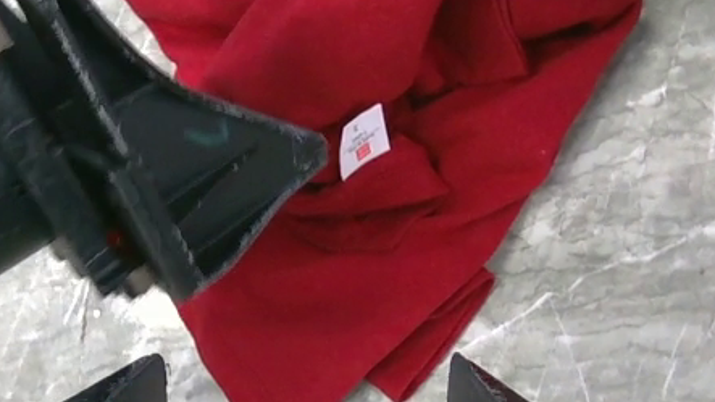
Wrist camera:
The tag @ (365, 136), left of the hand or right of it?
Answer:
right
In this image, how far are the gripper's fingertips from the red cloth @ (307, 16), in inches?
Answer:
approx. 6.2 inches
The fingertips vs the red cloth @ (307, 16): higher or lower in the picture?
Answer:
lower
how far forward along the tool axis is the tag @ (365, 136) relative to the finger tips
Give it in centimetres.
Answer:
approx. 13.6 centimetres
